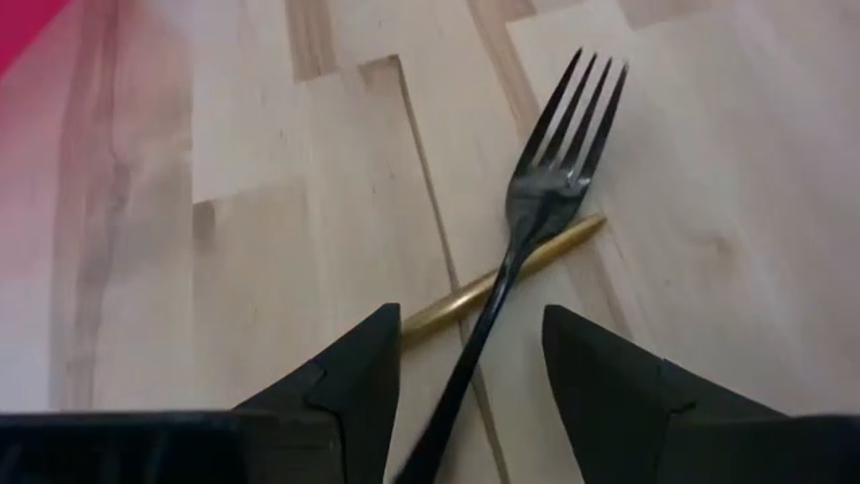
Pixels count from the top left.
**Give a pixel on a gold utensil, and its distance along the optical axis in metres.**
559,245, 0.13 metres

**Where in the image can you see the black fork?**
538,222

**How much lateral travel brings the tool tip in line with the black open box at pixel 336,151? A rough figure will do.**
No black open box in view, so I can't say.

